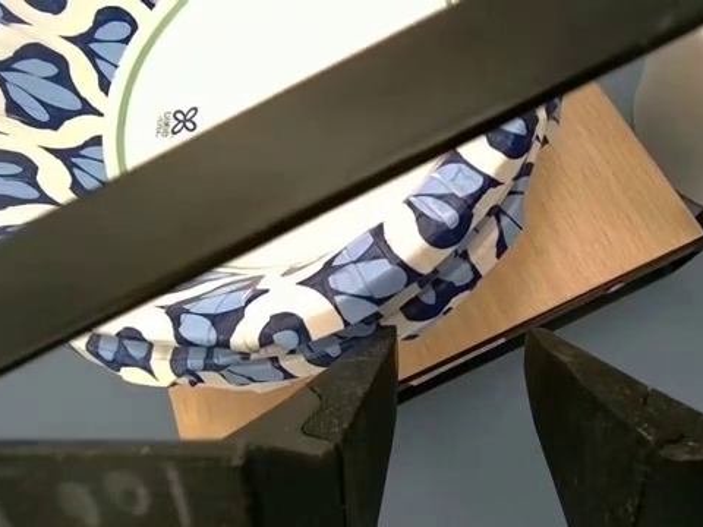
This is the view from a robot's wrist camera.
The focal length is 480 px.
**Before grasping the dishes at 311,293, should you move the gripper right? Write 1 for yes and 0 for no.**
0

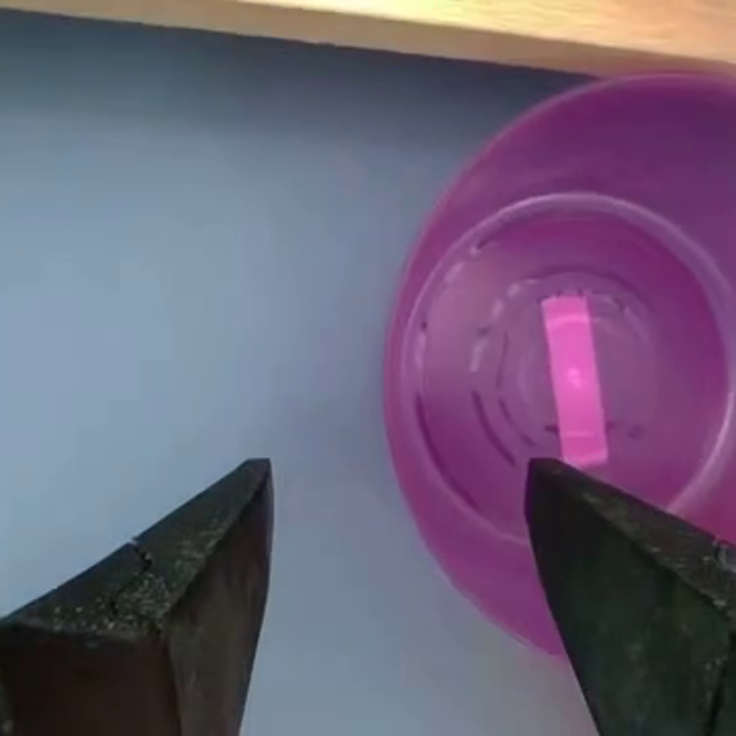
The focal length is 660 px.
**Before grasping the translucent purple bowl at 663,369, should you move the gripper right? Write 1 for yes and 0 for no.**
1

